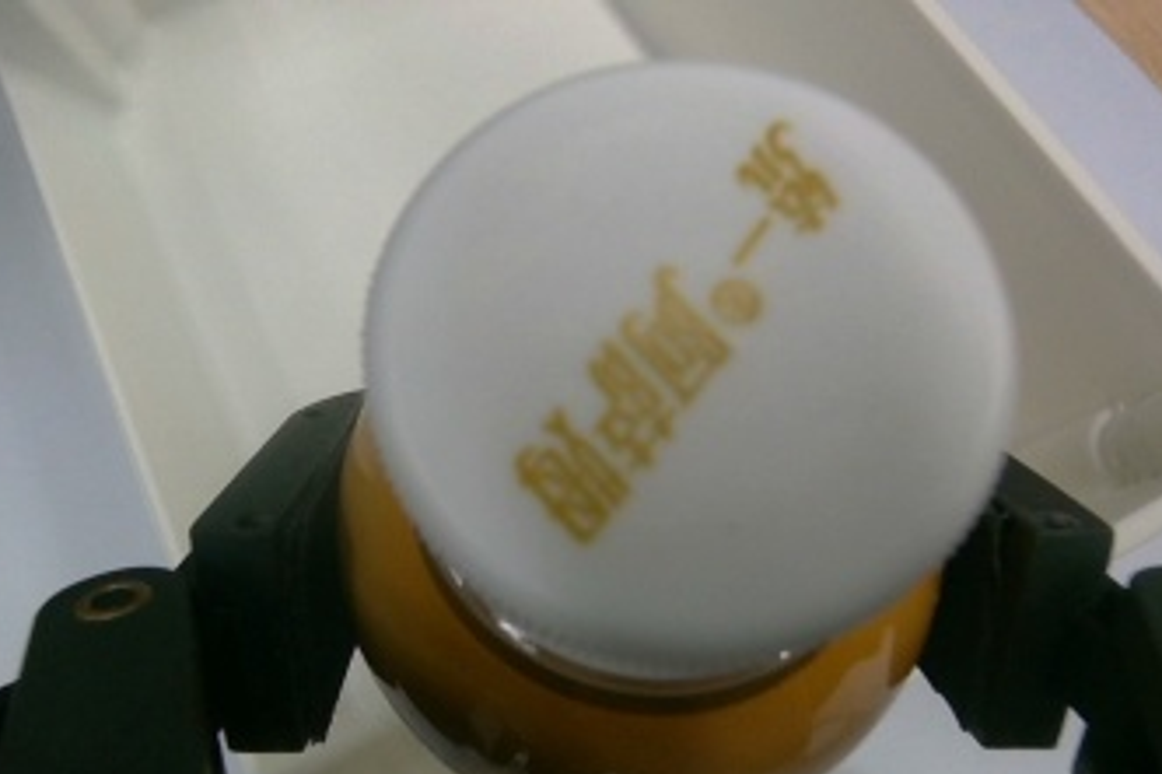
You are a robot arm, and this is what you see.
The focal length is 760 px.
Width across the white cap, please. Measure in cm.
4 cm
